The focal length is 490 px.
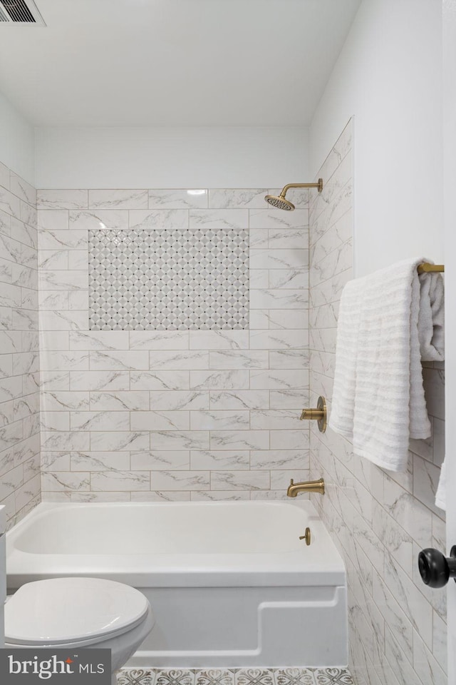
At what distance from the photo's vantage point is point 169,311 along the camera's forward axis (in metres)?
3.04

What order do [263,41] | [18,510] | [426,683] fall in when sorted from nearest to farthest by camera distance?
1. [426,683]
2. [263,41]
3. [18,510]

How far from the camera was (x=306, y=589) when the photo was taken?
7.09 ft

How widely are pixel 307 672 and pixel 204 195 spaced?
8.35 ft

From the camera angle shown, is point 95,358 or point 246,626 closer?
point 246,626

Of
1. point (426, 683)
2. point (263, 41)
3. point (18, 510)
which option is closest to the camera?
point (426, 683)

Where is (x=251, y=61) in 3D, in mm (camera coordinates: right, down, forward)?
(107, -1304, 2281)

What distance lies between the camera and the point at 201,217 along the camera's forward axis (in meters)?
3.03

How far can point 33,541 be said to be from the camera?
272cm

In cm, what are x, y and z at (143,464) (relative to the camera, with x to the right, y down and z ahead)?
(-52, 75, 305)

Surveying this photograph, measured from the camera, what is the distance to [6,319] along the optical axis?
259cm

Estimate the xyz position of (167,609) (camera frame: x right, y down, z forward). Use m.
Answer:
(-0.26, 1.17, 2.16)

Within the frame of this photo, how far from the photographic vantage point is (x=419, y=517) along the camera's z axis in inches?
51.8

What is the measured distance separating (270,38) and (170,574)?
92.3 inches

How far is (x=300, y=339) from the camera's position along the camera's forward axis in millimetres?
3055

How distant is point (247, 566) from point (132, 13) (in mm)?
2319

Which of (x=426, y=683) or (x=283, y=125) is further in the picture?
(x=283, y=125)

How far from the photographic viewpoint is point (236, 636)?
217 cm

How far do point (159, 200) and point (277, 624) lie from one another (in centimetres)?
237

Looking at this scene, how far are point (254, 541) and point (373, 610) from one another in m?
1.23

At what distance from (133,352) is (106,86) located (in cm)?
146

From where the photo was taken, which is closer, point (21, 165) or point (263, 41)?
point (263, 41)

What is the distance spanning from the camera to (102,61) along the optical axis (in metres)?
2.28
